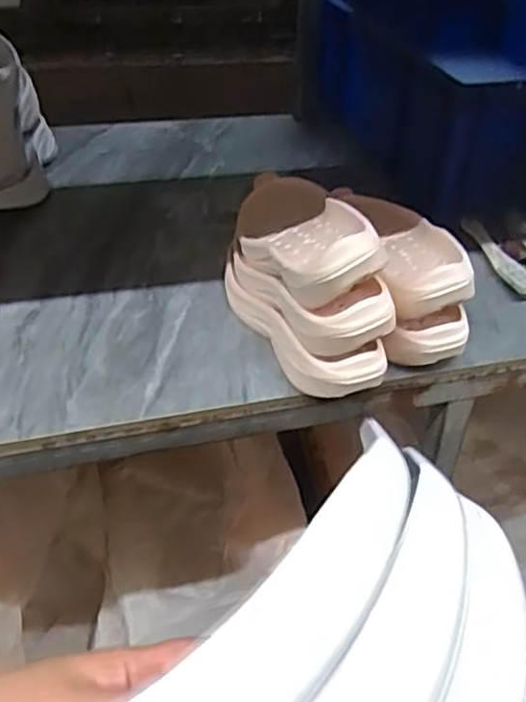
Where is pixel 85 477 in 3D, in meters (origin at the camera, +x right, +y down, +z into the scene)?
(-0.314, 0.227, 1.221)

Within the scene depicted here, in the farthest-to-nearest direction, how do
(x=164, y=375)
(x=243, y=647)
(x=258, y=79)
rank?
(x=258, y=79) > (x=164, y=375) > (x=243, y=647)

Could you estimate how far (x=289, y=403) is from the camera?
58.4 cm

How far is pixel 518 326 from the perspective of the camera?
0.66 metres

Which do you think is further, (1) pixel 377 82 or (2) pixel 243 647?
(1) pixel 377 82

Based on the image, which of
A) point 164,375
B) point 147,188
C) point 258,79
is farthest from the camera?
point 258,79

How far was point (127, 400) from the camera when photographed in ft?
1.89

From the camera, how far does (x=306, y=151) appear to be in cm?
98.1

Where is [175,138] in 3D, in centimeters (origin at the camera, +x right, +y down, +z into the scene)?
(-12.7, -31.0, 101.3)

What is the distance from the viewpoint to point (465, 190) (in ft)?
2.68

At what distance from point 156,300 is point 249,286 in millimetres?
105

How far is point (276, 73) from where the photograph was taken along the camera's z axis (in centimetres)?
167.4

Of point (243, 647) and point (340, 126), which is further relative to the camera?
point (340, 126)

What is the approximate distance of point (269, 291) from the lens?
61.6 cm

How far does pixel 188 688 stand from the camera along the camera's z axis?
218 millimetres

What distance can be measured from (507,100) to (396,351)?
0.33m

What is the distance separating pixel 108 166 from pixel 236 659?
0.84 metres

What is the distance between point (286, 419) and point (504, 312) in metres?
0.26

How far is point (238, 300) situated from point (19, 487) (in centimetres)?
75.0

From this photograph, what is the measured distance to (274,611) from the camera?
219mm

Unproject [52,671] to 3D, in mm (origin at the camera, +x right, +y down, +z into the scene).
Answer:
(-87, 133, 281)

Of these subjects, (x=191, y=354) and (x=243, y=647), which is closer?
(x=243, y=647)

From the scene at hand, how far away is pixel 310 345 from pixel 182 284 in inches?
8.40
